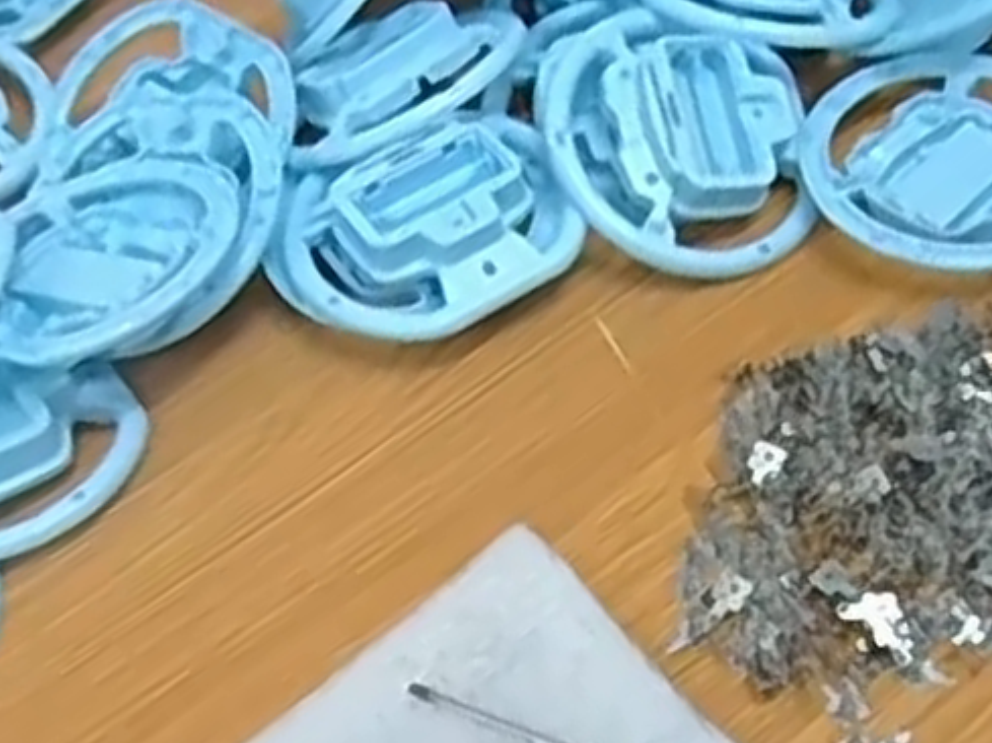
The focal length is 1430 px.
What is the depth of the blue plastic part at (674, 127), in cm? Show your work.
Edge pixels: (533, 119), (804, 119)
Real size ≈ 9.5 cm
Size in pixels = 804 - 533 = 271 px
Distance = focal length · real size / size in pixels = 1430 · 9.5 / 271 = 50.1 cm
